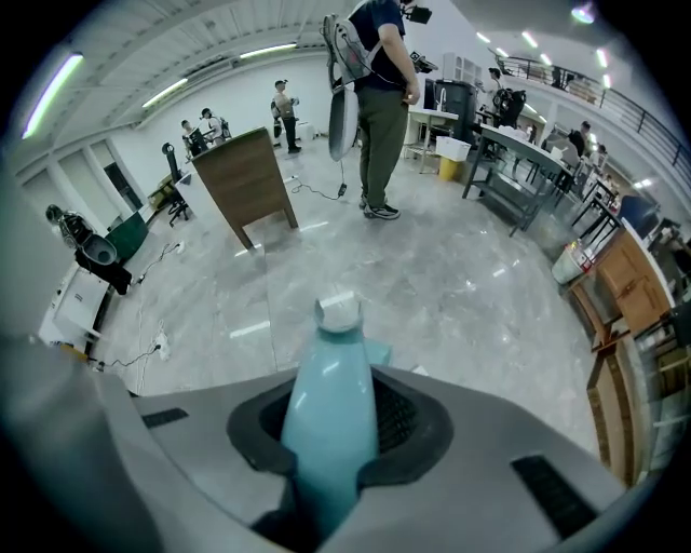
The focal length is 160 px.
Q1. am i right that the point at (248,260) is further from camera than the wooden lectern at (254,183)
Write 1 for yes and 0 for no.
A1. 1

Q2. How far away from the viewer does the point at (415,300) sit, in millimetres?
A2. 831

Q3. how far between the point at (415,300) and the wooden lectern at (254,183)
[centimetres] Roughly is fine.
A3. 120

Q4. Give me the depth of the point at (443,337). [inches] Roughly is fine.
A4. 28

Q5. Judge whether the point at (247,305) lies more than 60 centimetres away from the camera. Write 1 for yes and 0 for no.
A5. 1

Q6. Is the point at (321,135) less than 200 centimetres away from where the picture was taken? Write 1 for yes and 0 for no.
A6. 0

